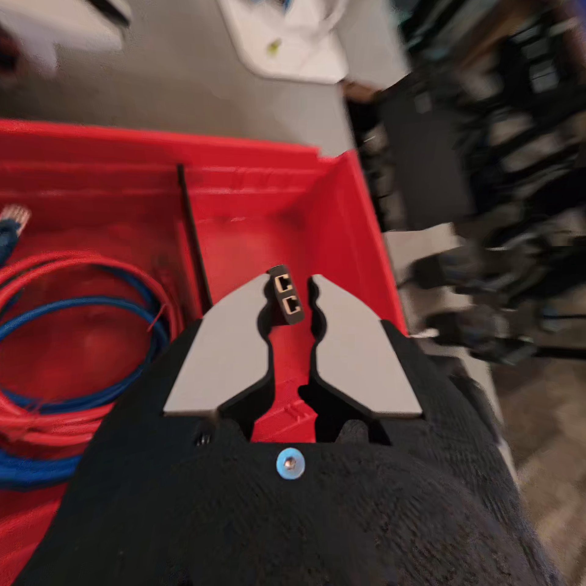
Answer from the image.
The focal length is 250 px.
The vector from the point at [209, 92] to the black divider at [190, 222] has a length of 21.2 cm.
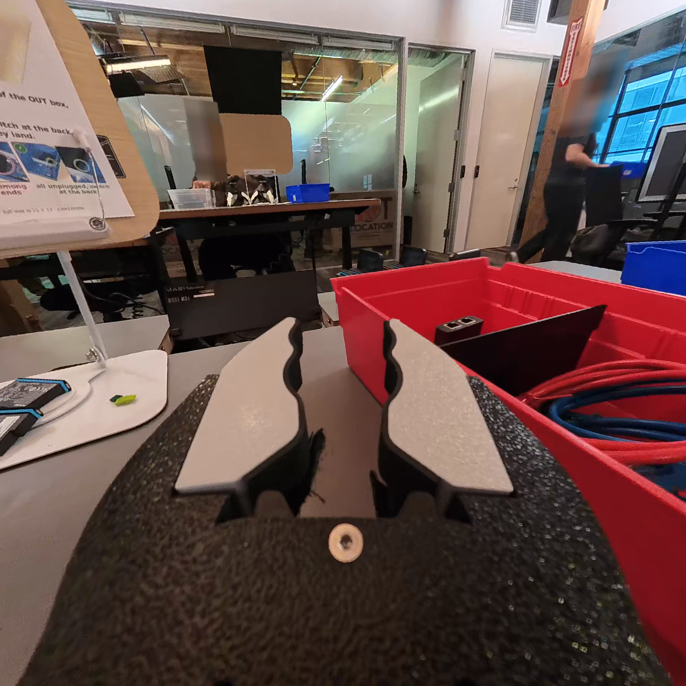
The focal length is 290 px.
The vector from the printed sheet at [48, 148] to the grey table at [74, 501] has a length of 29.9 cm.
